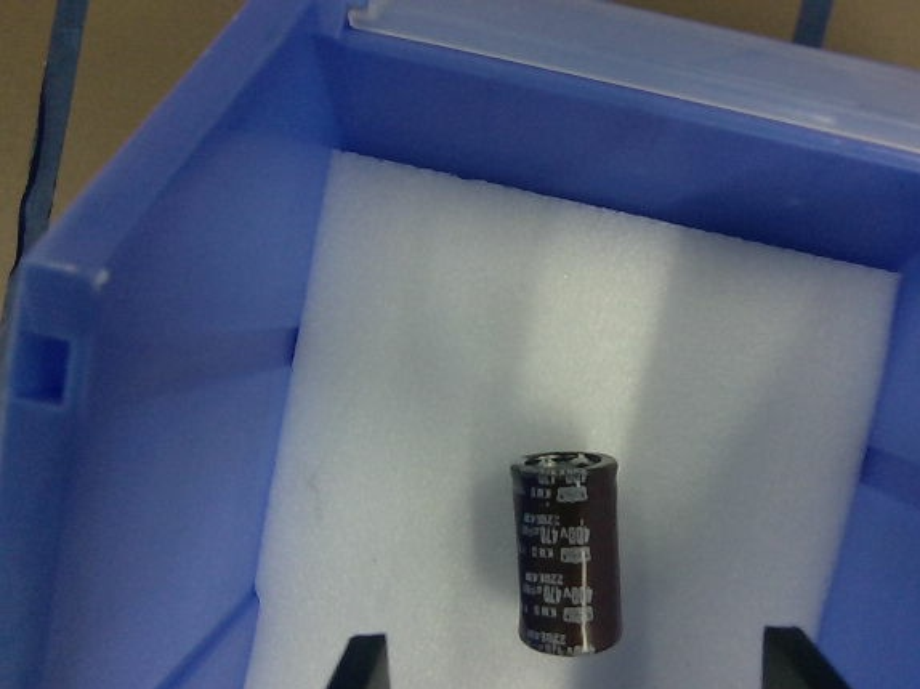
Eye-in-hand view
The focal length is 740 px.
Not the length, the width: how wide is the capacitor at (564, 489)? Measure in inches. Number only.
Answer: 1.1
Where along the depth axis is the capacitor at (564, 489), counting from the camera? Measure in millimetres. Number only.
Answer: 203
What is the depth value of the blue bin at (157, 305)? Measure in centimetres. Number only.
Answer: 13.8
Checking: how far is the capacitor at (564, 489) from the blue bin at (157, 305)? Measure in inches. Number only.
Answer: 4.4
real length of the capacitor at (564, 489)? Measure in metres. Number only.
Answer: 0.057
